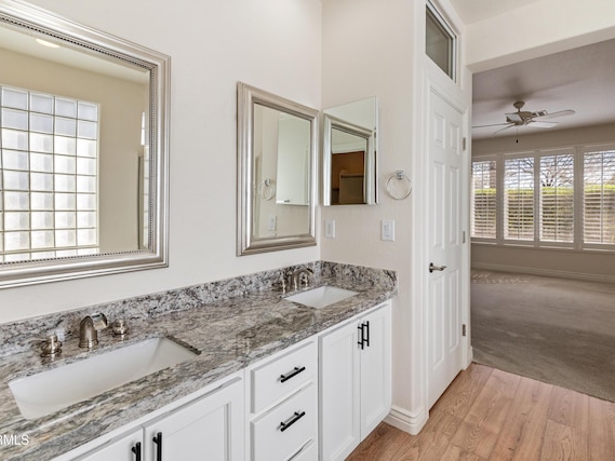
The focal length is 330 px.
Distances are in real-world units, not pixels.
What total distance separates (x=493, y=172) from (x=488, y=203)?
65 cm

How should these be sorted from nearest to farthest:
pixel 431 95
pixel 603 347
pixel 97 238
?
1. pixel 97 238
2. pixel 431 95
3. pixel 603 347

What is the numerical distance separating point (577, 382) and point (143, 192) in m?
3.24

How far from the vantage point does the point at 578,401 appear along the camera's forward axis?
7.64ft

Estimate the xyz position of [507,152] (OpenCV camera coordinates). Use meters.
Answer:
(3.99, -1.56, 6.72)

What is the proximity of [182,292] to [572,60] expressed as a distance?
424 cm

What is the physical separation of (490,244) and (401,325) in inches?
239

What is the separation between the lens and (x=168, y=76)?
4.73 feet

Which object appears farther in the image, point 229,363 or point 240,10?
point 240,10

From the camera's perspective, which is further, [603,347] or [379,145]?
[603,347]

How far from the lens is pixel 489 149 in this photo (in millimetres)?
6961

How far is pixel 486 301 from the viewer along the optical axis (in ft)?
15.3

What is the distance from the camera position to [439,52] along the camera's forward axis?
2352mm

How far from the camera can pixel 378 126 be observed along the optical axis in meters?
2.02

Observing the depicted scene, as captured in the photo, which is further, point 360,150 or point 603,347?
point 603,347

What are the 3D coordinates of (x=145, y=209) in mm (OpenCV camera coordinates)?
(-699, -88, 1394)

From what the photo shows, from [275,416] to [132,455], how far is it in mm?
535

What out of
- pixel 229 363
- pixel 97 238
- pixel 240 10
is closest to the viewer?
pixel 229 363

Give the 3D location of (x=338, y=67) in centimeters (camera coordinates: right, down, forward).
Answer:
(21, -110, 223)

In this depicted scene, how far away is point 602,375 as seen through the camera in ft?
8.68

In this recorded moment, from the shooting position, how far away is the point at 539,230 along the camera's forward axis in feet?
21.2

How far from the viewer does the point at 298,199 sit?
7.17 ft

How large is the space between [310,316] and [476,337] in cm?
267
